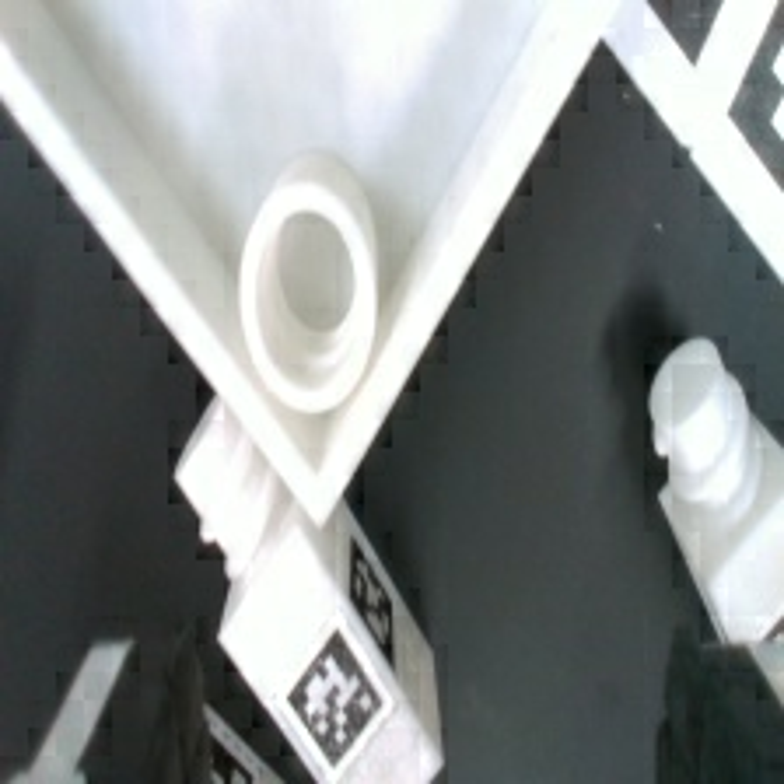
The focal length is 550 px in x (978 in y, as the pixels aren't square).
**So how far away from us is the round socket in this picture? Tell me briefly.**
That's 16.3 cm.

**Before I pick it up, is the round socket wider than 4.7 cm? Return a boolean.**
False

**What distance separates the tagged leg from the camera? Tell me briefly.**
The tagged leg sits about 16.4 cm away.

